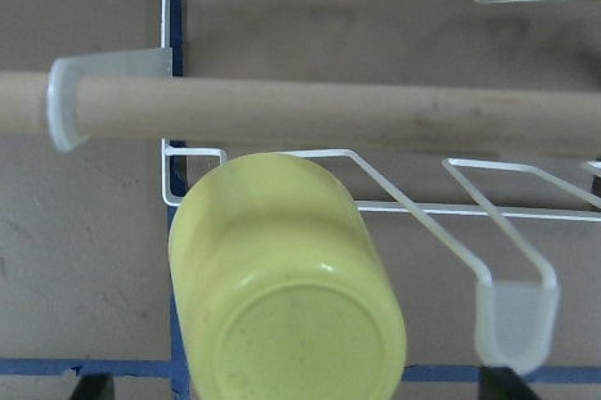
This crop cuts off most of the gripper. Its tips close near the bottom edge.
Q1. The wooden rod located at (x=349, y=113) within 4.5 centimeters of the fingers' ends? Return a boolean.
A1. False

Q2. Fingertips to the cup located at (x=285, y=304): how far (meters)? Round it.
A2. About 0.03 meters.

